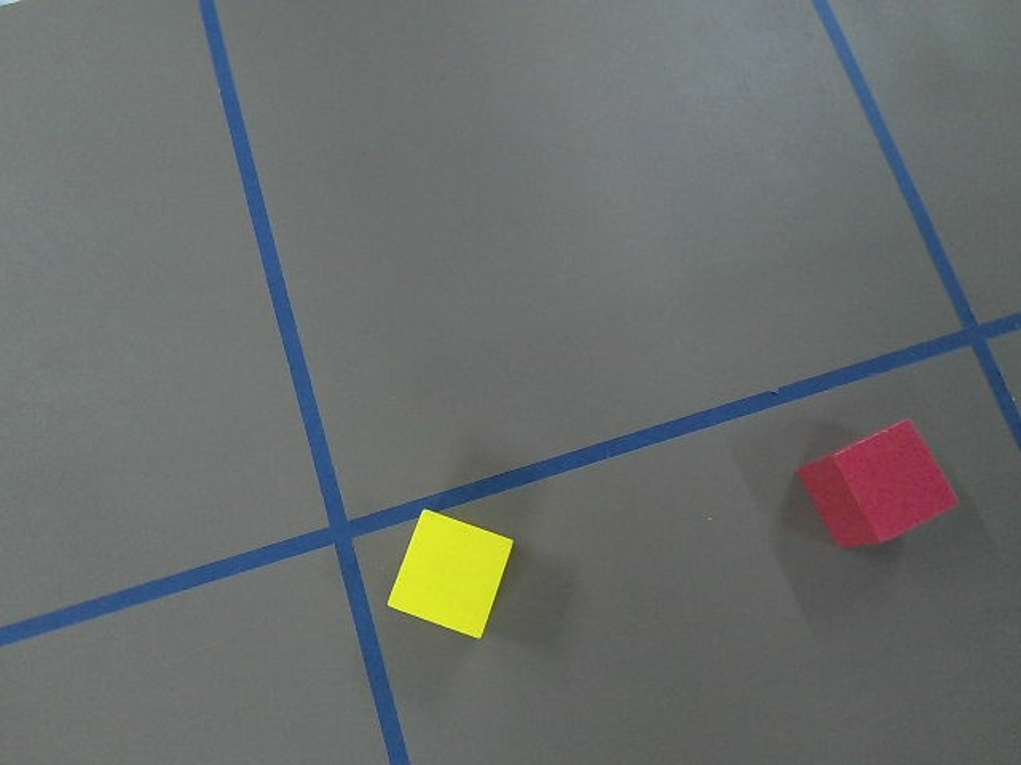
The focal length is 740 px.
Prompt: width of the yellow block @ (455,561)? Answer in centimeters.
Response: 4.9 cm.

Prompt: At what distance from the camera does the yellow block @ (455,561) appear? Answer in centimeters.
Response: 37.9 cm.

